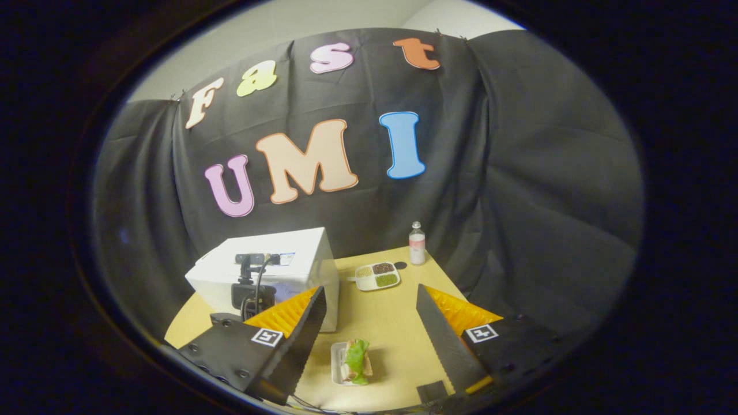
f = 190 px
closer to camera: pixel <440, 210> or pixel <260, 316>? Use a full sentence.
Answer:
Between pixel <440, 210> and pixel <260, 316>, the one that comes first in depth is pixel <260, 316>.
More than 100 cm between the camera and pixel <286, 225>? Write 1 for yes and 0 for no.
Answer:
0
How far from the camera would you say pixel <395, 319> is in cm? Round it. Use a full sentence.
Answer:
The distance between the lens and pixel <395, 319> is 45 cm.
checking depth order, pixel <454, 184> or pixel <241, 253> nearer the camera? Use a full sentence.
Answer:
Looking at pixel <454, 184> and pixel <241, 253>, the camera sits closer to pixel <241, 253>.
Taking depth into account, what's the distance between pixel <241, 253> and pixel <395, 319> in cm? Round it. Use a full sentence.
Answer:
A straight line from pixel <241, 253> to pixel <395, 319> would be 52 cm long.
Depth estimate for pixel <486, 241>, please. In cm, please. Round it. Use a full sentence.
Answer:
The range from the camera to pixel <486, 241> is 79 cm.
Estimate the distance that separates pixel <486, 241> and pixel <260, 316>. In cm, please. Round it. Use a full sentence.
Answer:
The distance separating pixel <486, 241> and pixel <260, 316> is roughly 97 cm.
